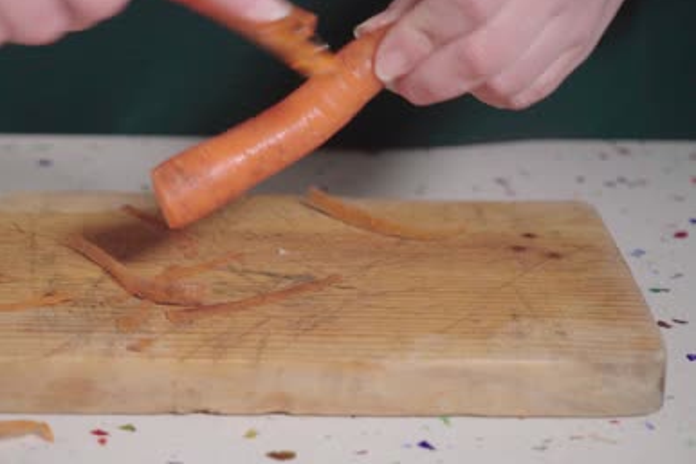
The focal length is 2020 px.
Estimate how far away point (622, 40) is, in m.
1.19
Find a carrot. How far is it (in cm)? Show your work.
Pixel: (267, 139)
Edges: (161, 208), (383, 33)
Apparent size = sqrt((383 - 161)^2 + (208 - 33)^2) = 283 px
Actual size ≈ 13.2 cm
Distance from the camera = focal length * actual size / apparent size = 2020 * 13.2 / 283 = 94.2 cm
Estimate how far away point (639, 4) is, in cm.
118.3
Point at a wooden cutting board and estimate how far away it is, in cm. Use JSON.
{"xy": [302, 340], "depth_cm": 89.3}
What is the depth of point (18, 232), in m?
1.00
